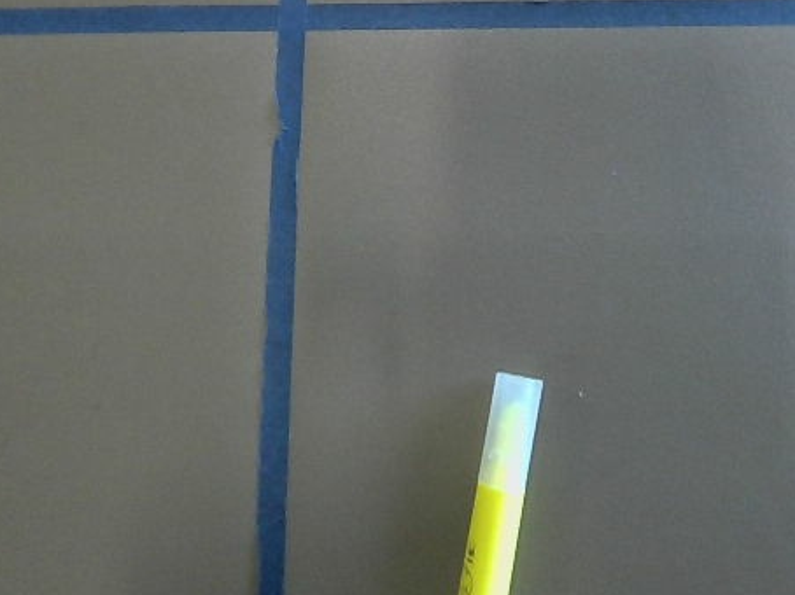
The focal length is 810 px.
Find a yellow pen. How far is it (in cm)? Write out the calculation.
Pixel: (517, 399)
Edge pixels: (475, 503), (520, 511)
Size in pixels = sqrt((520 - 475)^2 + (511 - 503)^2) = 46 px
Real size: about 1.4 cm
Distance from the camera = focal length * real size / size in pixels = 810 * 1.4 / 46 = 24.7 cm
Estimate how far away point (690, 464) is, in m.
0.269
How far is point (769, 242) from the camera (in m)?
0.279
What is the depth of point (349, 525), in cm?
26.9
